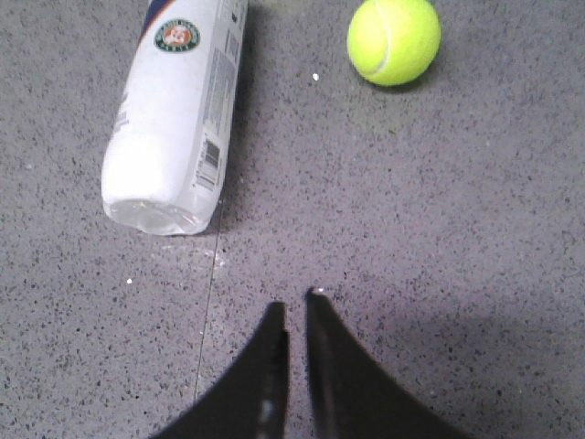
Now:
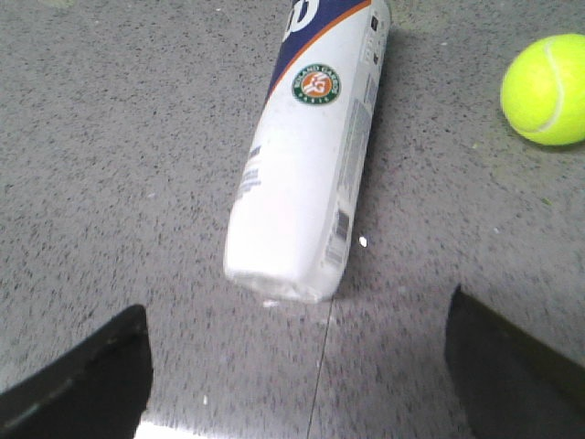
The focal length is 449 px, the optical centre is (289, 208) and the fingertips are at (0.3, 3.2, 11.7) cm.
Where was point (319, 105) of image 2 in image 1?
[180, 52]
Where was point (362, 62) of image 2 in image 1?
[220, 18]
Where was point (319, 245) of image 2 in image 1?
[188, 168]
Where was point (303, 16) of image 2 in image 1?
out of view
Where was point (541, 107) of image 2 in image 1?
[376, 48]
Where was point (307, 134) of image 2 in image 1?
[170, 77]
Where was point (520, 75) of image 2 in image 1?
[358, 24]
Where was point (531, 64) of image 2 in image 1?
[365, 14]
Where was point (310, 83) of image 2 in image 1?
[170, 35]
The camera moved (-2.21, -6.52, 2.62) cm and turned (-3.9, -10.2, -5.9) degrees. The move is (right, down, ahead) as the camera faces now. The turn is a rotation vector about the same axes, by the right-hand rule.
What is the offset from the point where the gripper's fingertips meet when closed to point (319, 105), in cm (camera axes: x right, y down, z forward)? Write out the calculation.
Match in image 1: (180, 52)
Lens distortion: small
With the camera's turn undone = (180, 52) rotated by (3.9, 10.2, 5.9) degrees = (278, 15)
Shift in y = 15 - 105 = -90 px
Pixels from centre = 15 - 208 = -193 px
Depth = (focal length * move down - pixels from centre * move ahead) / shift = (449 * (-6.52) - (-193) * 2.62) / (-90) = (-2927.48 - (-505.66)) / (-90) = -2421.82 / (-90) = 26.9 cm
Right of the camera = (x - centre x) * depth / focal length = (319 - 289) * 26.9 / 449 = 1.8 cm
Down from the camera = (y - centre y) * depth / focal length = (105 - 208) * 26.9 / 449 = -6.2 cm
Offset = (right, down, depth) - fingertips = (1.8, -6.2, 26.9) - (0.3, 3.2, 11.7) = (1.5, -9.4, 15.2) cm
Between the fingers? no
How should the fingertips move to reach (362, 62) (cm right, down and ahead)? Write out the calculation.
Match in image 1: (220, 18)
Lens distortion: small
With the camera's turn undone = (220, 18) rotated by (3.9, 10.2, 5.9) degrees = (321, -20)
Shift in y = -20 - 62 = -82 px
Pixels from centre = -20 - 208 = -228 px
Depth = (focal length * move down - pixels from centre * move ahead) / shift = (449 * (-6.52) - (-228) * 2.62) / (-82) = (-2927.48 - (-597.36)) / (-82) = -2330.12 / (-82) = 28.4 cm
Right of the camera = (x - centre x) * depth / focal length = (362 - 289) * 28.4 / 449 = 4.6 cm
Down from the camera = (y - centre y) * depth / focal length = (62 - 208) * 28.4 / 449 = -9.2 cm
Offset = (right, down, depth) - fingertips = (4.6, -9.2, 28.4) - (0.3, 3.2, 11.7) = (4.3, -12.4, 16.7) cm
Between the fingers? no
